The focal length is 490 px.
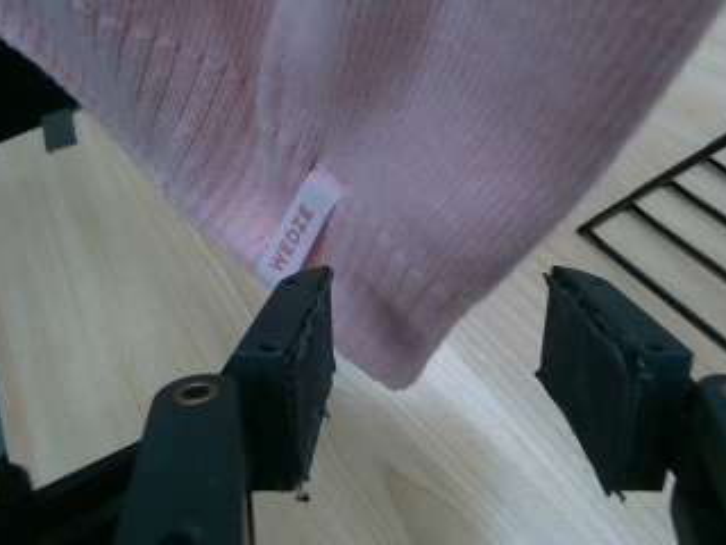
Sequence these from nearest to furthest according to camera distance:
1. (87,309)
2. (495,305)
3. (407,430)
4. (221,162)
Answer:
(221,162) < (407,430) < (495,305) < (87,309)

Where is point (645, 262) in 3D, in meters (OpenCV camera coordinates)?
(0.141, -0.005, 0.236)

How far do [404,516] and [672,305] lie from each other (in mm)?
154

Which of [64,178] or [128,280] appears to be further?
[64,178]

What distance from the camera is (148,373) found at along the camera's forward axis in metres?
0.23

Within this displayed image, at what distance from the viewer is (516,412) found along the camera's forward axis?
20.1cm

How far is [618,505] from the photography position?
0.574 ft

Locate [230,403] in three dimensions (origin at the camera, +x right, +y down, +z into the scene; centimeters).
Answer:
(-1.8, 1.8, 6.8)

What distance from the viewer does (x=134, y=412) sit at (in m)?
0.22

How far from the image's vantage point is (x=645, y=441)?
6.5 centimetres

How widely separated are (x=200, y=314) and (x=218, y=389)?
19.2cm

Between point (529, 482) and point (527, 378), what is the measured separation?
0.143ft

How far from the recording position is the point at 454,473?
0.626ft

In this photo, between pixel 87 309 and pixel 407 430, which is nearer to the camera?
pixel 407 430

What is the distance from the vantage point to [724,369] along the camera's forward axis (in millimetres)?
198

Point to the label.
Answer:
(296, 228)

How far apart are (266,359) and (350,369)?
15.5cm

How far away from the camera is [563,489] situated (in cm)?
18.1
